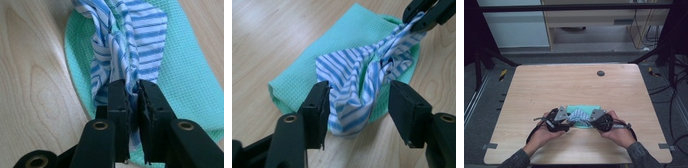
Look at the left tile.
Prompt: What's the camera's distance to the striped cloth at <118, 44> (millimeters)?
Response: 101 millimeters

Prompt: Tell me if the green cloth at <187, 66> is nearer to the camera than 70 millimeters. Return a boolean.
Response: false

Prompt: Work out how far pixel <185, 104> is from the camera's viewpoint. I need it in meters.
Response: 0.155 meters

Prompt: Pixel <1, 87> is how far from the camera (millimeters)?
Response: 134 millimeters

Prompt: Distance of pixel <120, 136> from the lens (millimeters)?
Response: 73 millimeters

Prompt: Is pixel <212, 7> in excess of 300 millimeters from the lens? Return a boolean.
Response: false

